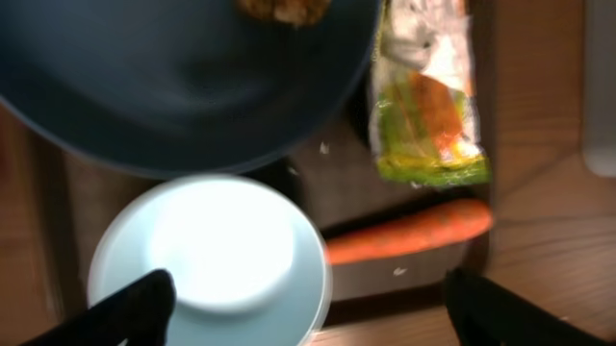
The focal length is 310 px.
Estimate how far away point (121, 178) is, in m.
0.193
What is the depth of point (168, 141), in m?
0.175
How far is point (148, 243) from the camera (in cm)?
19.1
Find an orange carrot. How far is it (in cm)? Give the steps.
Position in the image: (452, 222)
Opposite edges: (403, 217), (414, 252)
Size in pixels = sqrt((414 - 403)**2 + (252 - 217)**2) = 37 px
Real size ~ 2.4 cm
Depth = focal length * real size / size in pixels = 310 * 2.4 / 37 = 20.1 cm
